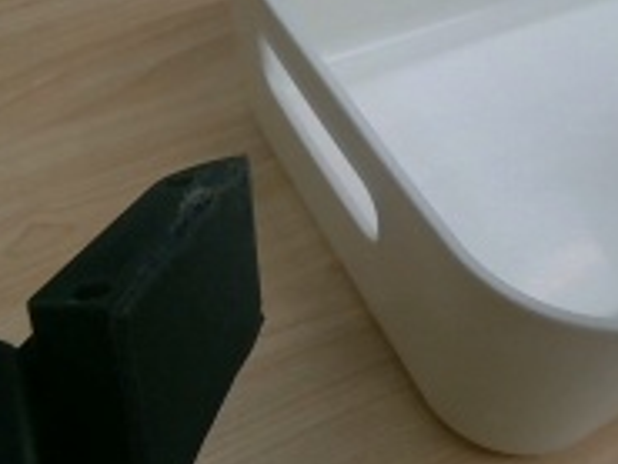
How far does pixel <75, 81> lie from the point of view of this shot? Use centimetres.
About 30.2 centimeters
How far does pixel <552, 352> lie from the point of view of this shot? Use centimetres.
About 13.8 centimeters
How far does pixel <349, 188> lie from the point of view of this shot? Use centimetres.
About 22.1 centimeters
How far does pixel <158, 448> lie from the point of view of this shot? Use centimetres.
About 7.7 centimeters
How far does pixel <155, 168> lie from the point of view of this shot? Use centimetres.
About 27.4 centimeters
